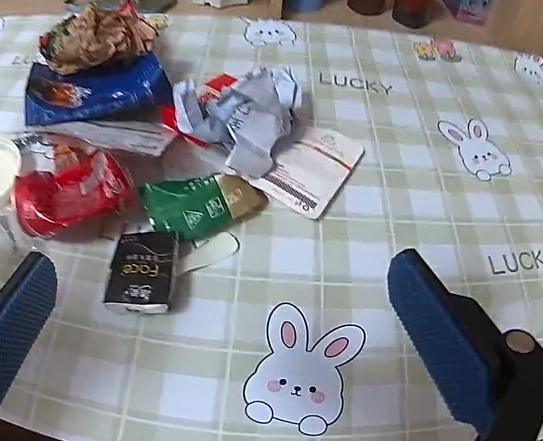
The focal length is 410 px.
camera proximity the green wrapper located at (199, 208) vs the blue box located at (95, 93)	the green wrapper
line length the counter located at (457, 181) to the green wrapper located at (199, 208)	0.26 meters
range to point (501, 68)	0.54 meters
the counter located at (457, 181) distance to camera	0.40 meters
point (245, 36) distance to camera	0.51 meters
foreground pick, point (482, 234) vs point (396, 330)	point (396, 330)
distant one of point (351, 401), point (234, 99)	point (234, 99)
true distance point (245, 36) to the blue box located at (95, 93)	0.23 meters
